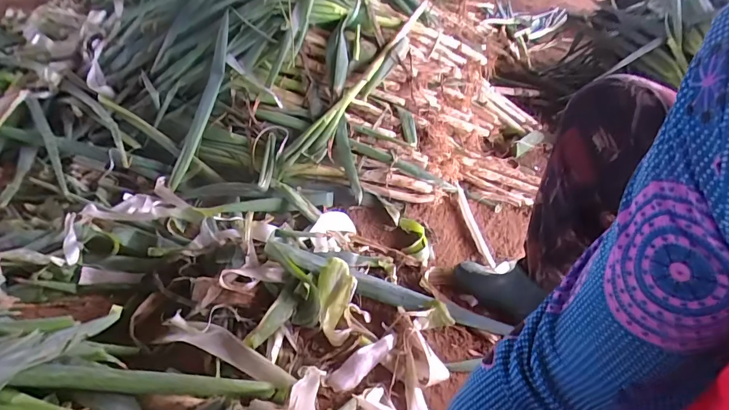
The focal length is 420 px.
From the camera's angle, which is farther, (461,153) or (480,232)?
(461,153)

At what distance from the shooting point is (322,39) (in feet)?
3.710

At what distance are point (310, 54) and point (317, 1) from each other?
0.434 feet

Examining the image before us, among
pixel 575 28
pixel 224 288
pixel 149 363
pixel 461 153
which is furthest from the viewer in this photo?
pixel 575 28

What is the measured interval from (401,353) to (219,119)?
0.741m

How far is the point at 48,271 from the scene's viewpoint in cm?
75.2

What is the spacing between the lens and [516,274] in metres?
0.801

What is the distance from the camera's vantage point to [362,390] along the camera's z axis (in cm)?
68.7

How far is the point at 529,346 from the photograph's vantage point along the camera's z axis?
0.283 meters

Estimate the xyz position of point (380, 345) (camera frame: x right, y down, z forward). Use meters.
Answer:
(0.027, 0.242, 0.732)

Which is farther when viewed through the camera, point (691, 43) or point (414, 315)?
point (691, 43)

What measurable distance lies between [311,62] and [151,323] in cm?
74.3

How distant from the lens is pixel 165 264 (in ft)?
2.660

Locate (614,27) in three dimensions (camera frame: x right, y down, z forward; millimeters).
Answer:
(912, -647, 1548)

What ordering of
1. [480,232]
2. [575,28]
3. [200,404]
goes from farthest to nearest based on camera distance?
[575,28] > [480,232] > [200,404]

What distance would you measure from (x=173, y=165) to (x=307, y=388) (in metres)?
0.718

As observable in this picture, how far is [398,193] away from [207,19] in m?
0.666

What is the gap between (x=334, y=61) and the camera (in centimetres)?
112.0

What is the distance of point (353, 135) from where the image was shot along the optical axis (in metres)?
1.100

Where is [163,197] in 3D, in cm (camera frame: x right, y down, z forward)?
(-46.6, -1.7, 97.8)

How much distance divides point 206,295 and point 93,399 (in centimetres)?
25.3

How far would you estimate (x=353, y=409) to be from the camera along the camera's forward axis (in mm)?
623

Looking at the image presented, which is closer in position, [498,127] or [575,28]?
[498,127]
